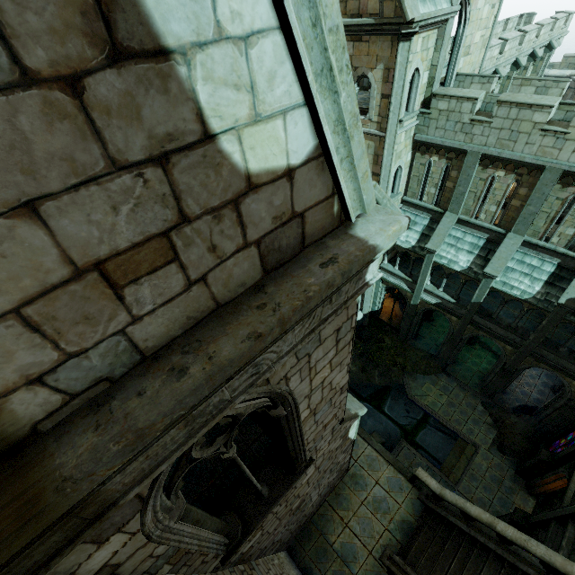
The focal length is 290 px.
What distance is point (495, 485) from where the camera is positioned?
16.3 metres

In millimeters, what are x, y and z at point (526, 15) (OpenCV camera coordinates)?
(21105, -24046, 25438)

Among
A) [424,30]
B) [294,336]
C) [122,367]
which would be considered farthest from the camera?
[424,30]

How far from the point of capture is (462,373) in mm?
20844

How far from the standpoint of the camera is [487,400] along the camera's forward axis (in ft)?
63.9

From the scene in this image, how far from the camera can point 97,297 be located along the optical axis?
136cm

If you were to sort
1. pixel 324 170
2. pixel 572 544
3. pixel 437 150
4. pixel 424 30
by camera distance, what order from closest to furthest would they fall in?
pixel 324 170 < pixel 572 544 < pixel 424 30 < pixel 437 150

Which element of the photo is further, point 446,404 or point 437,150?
point 446,404

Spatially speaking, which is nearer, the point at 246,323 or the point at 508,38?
the point at 246,323

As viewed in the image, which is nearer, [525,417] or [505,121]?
[505,121]

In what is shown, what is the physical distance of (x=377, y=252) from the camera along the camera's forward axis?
7.98ft

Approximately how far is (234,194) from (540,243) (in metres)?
17.6

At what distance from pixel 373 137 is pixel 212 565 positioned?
16.8 m

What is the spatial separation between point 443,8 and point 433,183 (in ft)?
24.3

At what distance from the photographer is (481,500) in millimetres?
15930

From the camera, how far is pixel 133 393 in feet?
5.22

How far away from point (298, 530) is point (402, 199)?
17.8 m

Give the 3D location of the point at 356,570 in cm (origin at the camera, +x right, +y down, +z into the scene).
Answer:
(241, 992, 1009)

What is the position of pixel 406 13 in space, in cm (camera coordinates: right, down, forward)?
(430, -990, 1038)

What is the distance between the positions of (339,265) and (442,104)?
15.9 m

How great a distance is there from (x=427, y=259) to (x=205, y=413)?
59.0 feet

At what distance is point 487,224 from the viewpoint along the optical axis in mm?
15227

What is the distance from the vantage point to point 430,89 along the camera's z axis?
1400 cm
